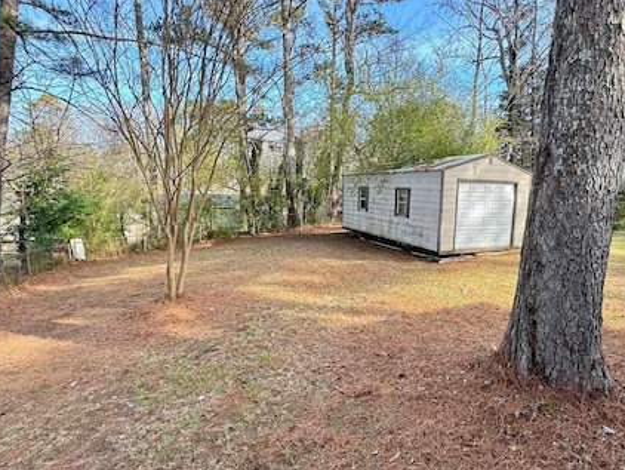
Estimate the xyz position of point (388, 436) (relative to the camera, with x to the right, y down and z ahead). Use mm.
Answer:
(450, 1162, 2131)

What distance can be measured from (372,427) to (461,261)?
5821 mm

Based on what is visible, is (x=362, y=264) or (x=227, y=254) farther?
(x=227, y=254)

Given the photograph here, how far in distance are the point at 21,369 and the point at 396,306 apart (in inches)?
149

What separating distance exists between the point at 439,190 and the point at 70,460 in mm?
6613

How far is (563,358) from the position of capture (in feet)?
6.80

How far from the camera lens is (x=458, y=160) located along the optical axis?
7554mm

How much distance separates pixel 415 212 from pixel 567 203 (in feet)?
20.1

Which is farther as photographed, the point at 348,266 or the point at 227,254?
the point at 227,254

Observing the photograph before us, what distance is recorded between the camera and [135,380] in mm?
3118

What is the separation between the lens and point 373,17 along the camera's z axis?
1267cm

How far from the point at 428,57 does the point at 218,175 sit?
7.31m

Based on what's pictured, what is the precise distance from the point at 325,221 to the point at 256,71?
383 inches

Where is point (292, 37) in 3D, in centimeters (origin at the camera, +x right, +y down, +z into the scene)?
(-39, -432, 837)

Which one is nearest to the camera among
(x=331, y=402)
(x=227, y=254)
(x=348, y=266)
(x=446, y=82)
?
(x=331, y=402)

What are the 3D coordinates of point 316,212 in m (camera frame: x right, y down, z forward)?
(0.22, -0.80, 13.83)

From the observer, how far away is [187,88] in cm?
426

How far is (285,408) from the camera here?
2.58 m

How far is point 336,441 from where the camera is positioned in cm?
216

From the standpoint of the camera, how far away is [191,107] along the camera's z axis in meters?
4.64

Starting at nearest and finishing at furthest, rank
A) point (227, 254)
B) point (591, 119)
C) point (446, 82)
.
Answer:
1. point (591, 119)
2. point (227, 254)
3. point (446, 82)

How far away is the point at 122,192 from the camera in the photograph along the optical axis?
31.0 feet
